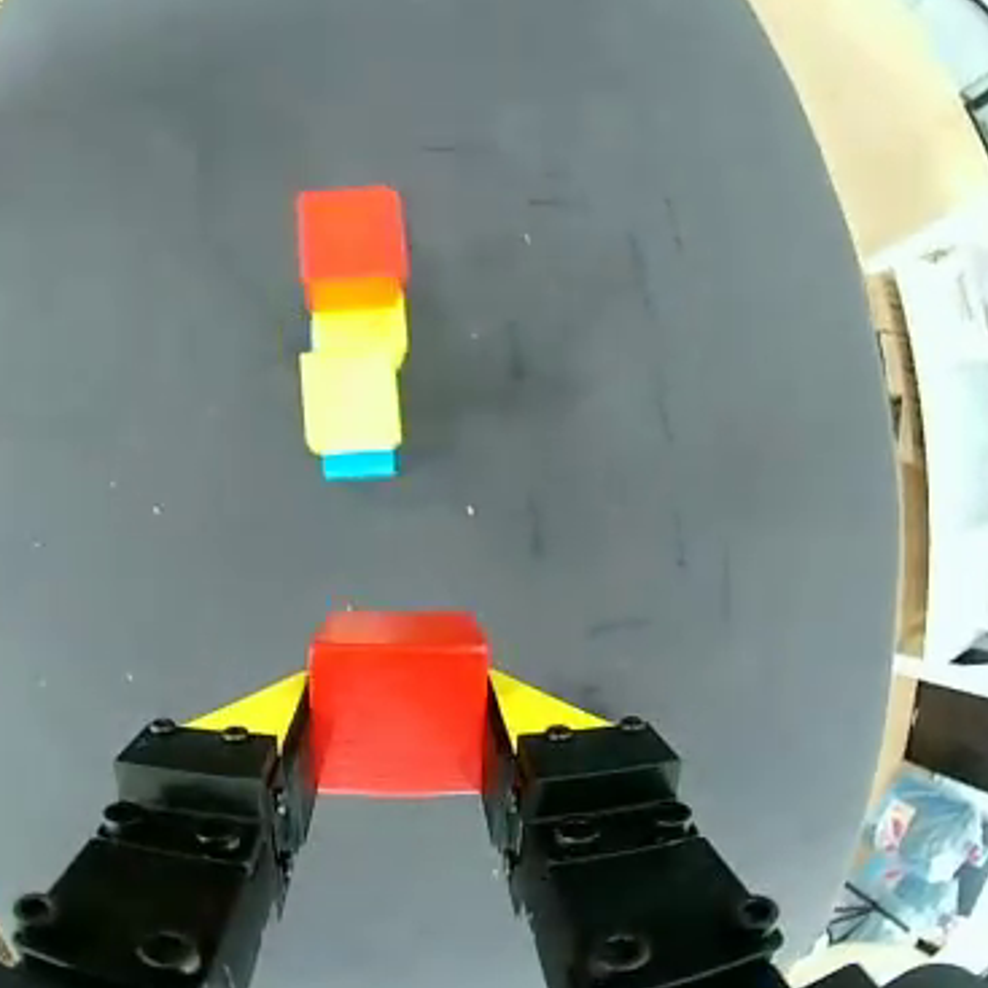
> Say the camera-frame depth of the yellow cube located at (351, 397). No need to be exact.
18 cm
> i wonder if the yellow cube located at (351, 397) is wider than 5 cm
Nope
